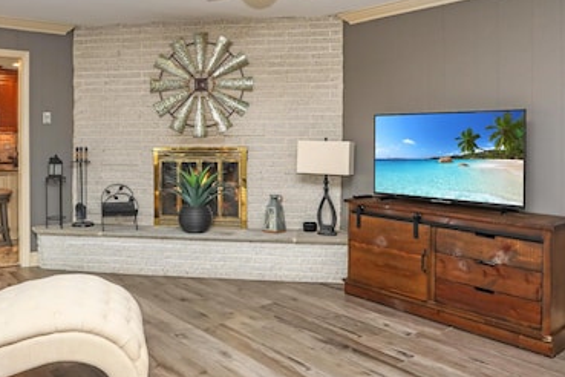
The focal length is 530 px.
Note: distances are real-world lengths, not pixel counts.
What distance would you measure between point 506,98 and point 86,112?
3.78m

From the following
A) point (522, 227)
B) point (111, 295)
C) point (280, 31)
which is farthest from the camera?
point (280, 31)

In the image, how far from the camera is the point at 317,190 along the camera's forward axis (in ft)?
16.9

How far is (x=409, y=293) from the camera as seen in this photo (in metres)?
4.05

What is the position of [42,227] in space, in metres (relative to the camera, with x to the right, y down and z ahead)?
(-2.35, 0.39, 4.97)

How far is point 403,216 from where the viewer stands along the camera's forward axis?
404cm

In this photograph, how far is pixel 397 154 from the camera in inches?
172

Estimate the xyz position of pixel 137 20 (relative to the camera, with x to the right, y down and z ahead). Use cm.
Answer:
(-141, -163, 491)

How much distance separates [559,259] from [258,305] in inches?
78.6

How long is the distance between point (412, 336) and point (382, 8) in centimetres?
265

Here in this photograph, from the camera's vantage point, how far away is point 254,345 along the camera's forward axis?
3336 millimetres

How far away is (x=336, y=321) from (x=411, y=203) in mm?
1116

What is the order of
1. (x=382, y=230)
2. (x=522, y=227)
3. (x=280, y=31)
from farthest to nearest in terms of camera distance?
1. (x=280, y=31)
2. (x=382, y=230)
3. (x=522, y=227)

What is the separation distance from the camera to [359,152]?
196 inches

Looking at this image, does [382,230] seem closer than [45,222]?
Yes

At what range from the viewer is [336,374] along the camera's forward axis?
3.00 m

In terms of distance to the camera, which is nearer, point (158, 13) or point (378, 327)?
point (378, 327)

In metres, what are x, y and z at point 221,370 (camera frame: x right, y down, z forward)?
(-0.35, 0.99, 2.98)

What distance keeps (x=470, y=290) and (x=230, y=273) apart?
202 cm

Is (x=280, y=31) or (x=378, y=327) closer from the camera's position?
(x=378, y=327)

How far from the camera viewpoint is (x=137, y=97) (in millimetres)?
5149

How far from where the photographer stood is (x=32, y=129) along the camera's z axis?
4.97m

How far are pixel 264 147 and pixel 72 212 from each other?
2.08 meters
